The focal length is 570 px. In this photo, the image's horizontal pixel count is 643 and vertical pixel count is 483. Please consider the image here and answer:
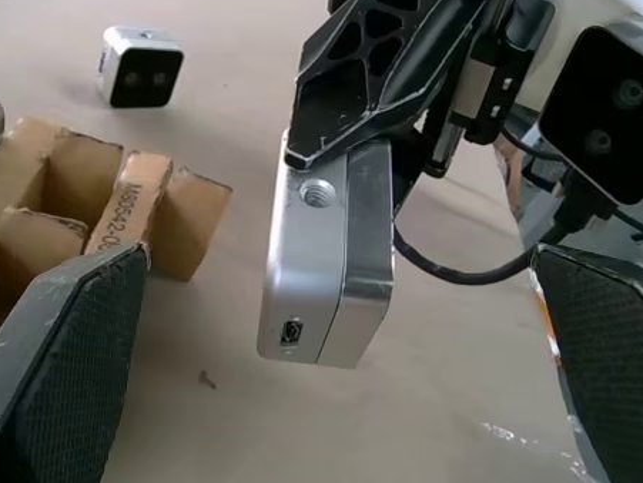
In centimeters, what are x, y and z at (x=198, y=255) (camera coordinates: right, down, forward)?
(-5.1, 0.6, 23.0)

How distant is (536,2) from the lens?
0.15 meters

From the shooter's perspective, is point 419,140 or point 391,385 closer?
point 419,140

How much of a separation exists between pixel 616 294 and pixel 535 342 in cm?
24.6

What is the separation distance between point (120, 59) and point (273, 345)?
230 millimetres

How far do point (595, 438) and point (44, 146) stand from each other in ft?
0.65

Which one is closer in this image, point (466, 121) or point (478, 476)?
point (466, 121)

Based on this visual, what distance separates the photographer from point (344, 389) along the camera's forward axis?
0.771 feet

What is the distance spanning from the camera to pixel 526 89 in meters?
0.17

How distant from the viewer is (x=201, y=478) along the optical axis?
0.593ft

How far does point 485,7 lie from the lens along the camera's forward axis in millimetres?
133

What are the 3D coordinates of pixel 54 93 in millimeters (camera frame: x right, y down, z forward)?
(-143, -80, 291)

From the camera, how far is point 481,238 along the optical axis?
14.61 inches

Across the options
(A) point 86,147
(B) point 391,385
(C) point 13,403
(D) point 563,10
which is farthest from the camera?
(B) point 391,385

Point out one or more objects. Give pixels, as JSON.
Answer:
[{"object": "tan cardboard divider tray", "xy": [47, 214]}]

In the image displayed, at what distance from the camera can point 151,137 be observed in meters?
0.30

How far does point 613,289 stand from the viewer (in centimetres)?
8.0
